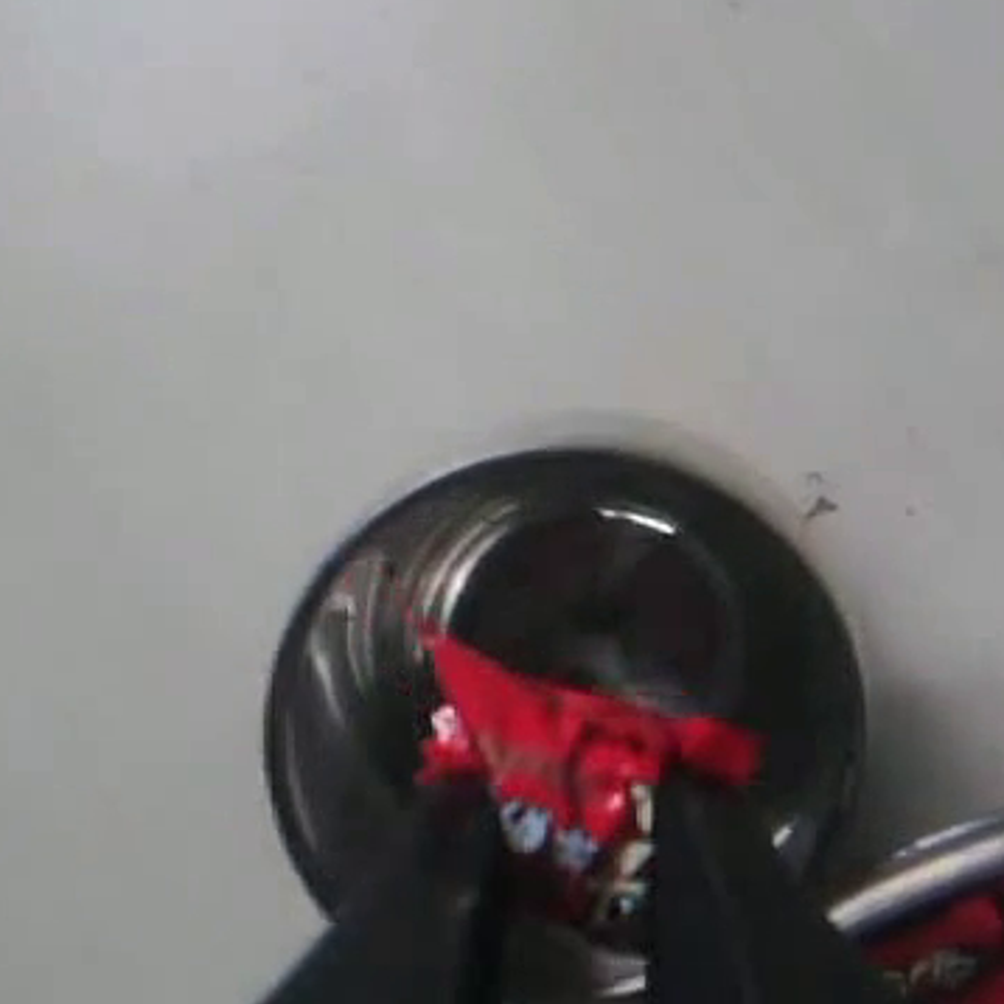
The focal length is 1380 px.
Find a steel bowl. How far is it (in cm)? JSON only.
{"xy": [688, 638], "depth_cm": 16.3}
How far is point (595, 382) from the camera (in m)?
0.231
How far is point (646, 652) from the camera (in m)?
0.164
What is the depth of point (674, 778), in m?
0.112
